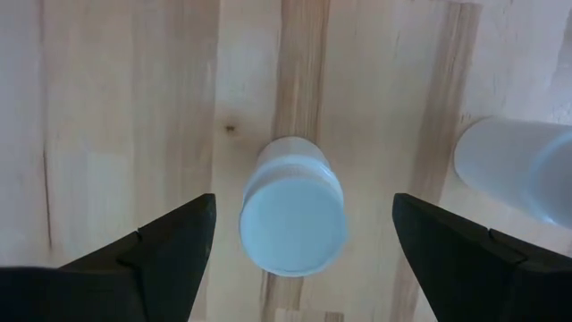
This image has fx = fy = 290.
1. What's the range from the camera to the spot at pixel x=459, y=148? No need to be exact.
16 cm
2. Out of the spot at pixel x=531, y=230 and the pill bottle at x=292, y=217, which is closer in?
the pill bottle at x=292, y=217
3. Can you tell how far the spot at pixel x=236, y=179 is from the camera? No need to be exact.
16 cm
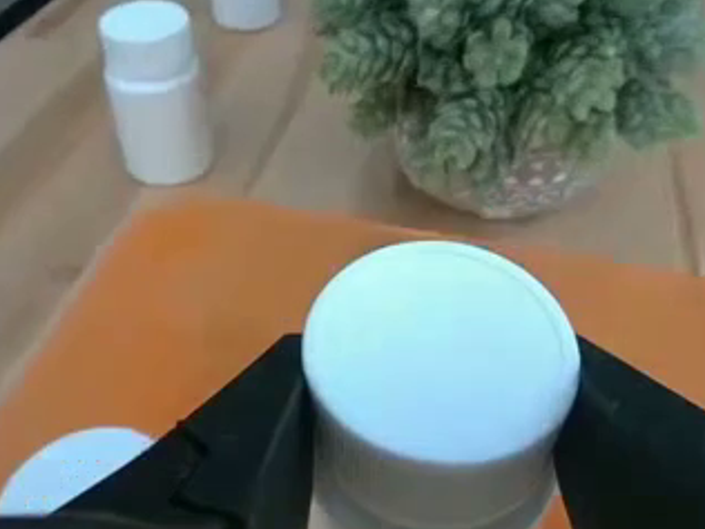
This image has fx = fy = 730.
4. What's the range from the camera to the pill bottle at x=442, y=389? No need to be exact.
9 cm
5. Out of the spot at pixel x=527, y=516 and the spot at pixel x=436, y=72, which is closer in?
the spot at pixel x=527, y=516
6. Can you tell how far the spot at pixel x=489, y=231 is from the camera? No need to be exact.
30 cm
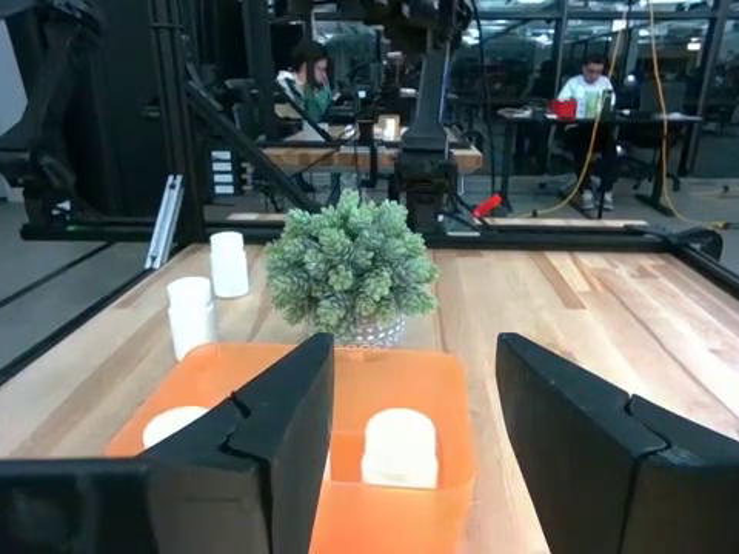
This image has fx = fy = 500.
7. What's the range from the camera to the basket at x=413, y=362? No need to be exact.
34 cm
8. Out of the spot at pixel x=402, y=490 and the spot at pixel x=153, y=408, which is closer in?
the spot at pixel x=402, y=490
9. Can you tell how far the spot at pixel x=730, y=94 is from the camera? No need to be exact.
368 cm
